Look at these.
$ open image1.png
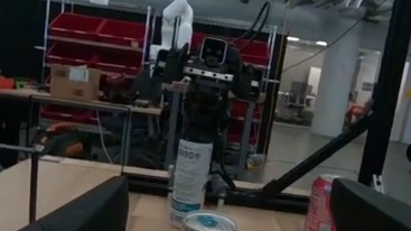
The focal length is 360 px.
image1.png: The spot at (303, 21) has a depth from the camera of 4.88 m.
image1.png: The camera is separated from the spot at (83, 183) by 0.64 m.
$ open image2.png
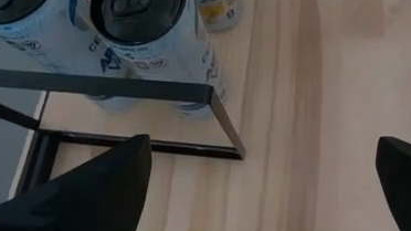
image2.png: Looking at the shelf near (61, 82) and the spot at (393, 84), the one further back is the spot at (393, 84).
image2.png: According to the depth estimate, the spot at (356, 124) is 0.34 m from the camera.
